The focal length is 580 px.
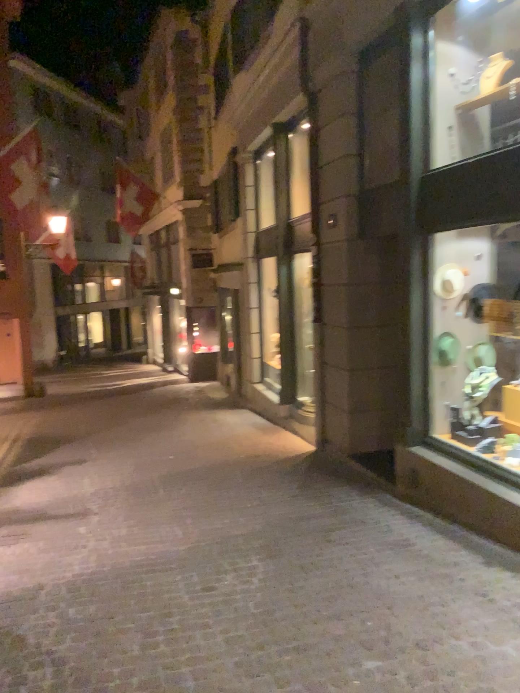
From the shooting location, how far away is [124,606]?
3383 mm

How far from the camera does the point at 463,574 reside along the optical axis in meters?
3.55

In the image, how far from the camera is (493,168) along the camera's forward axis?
4.16m

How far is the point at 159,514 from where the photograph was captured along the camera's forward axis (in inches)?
194

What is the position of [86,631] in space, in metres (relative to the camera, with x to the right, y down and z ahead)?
(-0.93, 1.58, 3.12)

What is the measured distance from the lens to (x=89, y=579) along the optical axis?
3766 mm

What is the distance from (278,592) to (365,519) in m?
1.37

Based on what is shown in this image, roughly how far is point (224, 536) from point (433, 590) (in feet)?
5.43

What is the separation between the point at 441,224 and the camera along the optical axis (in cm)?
468

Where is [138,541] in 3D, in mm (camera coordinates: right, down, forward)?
(-913, 1532, 4371)

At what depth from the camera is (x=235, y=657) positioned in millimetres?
2840

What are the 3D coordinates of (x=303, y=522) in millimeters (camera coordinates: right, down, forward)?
(354, 1463, 4605)

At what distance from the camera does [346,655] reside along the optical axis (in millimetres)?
2791

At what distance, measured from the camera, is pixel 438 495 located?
15.4ft
